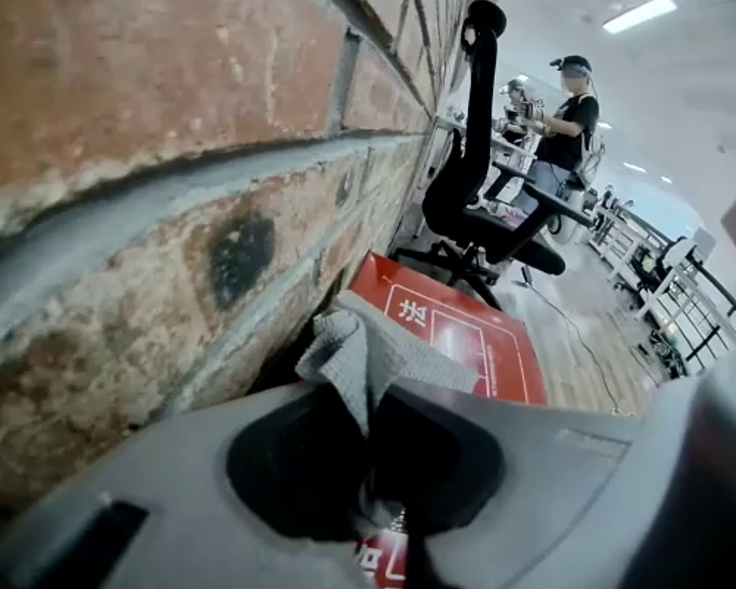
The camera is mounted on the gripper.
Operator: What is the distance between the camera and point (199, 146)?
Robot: It's 3.2 cm away.
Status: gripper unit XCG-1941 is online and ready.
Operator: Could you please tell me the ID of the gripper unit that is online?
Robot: XCG-1941
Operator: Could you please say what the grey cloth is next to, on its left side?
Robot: The brick wall.
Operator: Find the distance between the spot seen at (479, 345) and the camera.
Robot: The camera is 17.3 cm from the spot seen at (479, 345).
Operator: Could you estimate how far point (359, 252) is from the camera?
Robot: 28.9 cm from the camera.
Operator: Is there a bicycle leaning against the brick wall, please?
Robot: No, there isn't.
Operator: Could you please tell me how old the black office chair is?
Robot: I'm afraid the photo can't show how old the chair is.
